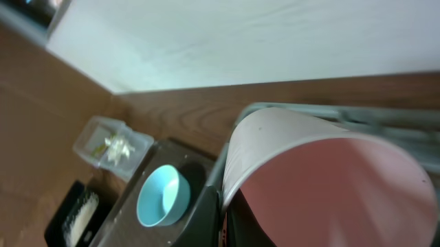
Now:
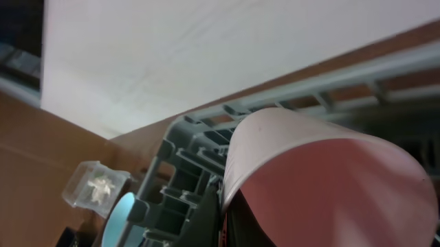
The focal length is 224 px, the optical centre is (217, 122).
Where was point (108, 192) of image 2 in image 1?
[126, 154]
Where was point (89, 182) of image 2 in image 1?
[105, 140]
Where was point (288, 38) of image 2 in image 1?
[407, 41]
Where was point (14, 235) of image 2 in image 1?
[14, 177]
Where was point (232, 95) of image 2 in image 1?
[295, 82]
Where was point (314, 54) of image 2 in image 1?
[423, 64]
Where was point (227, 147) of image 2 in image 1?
hidden
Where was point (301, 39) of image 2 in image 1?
[422, 46]
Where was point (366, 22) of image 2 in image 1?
out of view
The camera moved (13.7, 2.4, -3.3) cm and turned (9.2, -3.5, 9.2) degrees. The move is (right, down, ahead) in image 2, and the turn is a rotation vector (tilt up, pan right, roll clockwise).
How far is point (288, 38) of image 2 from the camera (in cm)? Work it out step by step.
Same point in image 1: (407, 41)
Lens distortion: small
With the camera's turn undone = (407, 41) rotated by (-9.2, 3.5, -9.2) degrees = (407, 47)
Parallax in x = 407 − 288 = 119 px
Pixels from centre = 407 − 217 = 190 px
Depth = (focal length × move right − pixels from centre × move ahead) ÷ parallax = (224 × 13.7 − 190 × (-3.3)) ÷ 119 = (3068.8 − (-627)) ÷ 119 = 3695.8 ÷ 119 = 31.1 cm
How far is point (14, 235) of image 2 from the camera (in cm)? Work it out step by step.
Same point in image 1: (14, 177)
Lens distortion: small
With the camera's turn undone = (14, 177) rotated by (-9.2, 3.5, -9.2) degrees = (40, 245)
Parallax in x = 40 − 14 = 26 px
Pixels from centre = 40 − 217 = -177 px
Depth = (focal length × move right − pixels from centre × move ahead) ÷ parallax = (224 × 13.7 − (-177) × (-3.3)) ÷ 26 = (3068.8 − 584.1) ÷ 26 = 2484.7 ÷ 26 = 95.6 cm
